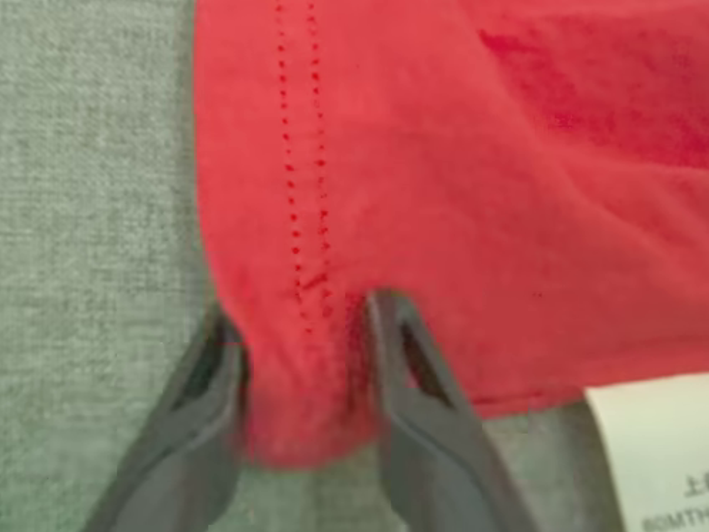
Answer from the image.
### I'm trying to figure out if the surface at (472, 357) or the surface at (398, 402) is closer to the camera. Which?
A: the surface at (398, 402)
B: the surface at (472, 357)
A: the surface at (398, 402)

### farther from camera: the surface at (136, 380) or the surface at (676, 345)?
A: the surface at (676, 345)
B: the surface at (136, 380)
A: the surface at (676, 345)

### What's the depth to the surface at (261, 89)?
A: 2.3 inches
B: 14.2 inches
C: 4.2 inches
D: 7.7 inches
C: 4.2 inches

